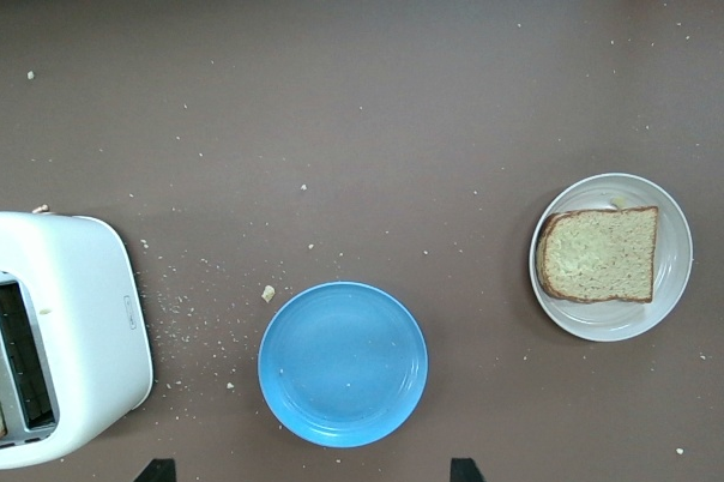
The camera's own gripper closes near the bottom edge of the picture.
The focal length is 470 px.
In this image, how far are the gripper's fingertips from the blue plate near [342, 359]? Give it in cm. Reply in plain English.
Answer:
From the end effector fingertips to the blue plate it is 39.6cm.
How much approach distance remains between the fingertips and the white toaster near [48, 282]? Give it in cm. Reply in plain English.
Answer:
Ignoring sideways offset, the white toaster is ahead of the fingertips along the tool axis by 22.6cm.
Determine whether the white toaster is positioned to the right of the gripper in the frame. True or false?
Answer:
False
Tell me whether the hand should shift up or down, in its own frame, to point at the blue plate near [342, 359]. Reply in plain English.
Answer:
In the gripper's own frame, the vertical direction toward the blue plate near [342, 359] is down.
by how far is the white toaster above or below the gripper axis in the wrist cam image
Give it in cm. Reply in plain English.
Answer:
For the arm to point straight at the white toaster, its up/down shift in the gripper's own frame is 5.1cm up.
